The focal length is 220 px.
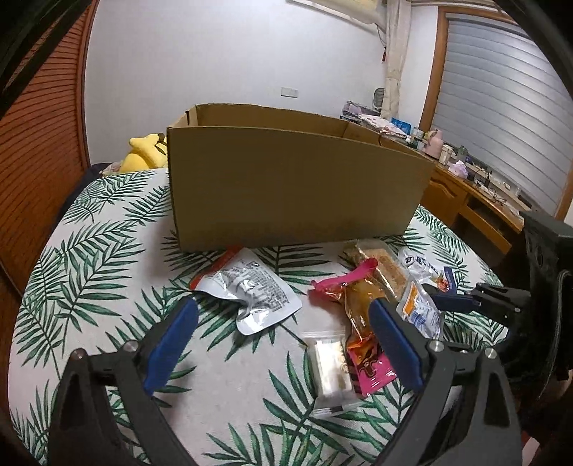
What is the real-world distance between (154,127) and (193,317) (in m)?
2.028

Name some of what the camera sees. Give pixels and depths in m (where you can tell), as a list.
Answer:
- open cardboard box (294, 194): 0.196 m
- small clear-wrapped white snack (331, 369)
- crumpled silver pouch (251, 290): 0.160 m
- yellow plush toy (143, 154): 0.686 m

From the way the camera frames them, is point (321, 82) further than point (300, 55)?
Yes

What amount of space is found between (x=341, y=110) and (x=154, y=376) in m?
2.485

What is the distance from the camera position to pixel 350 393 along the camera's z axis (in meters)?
0.111

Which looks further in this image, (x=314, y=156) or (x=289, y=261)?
(x=289, y=261)

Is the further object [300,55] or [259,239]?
[300,55]

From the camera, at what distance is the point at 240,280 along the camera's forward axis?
0.542 ft

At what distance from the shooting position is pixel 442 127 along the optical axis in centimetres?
136.9

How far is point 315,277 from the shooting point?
210 mm

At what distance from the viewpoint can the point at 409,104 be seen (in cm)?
155.5

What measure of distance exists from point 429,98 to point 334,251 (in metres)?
2.070

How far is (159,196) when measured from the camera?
0.933ft

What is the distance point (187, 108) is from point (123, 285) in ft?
6.263

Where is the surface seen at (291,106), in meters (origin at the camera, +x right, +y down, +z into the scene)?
(0.070, -1.257, 1.831)

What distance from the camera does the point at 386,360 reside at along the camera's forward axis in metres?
0.140

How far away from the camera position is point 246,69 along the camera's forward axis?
1463 mm

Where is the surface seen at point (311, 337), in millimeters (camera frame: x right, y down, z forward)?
(21, 75, 154)
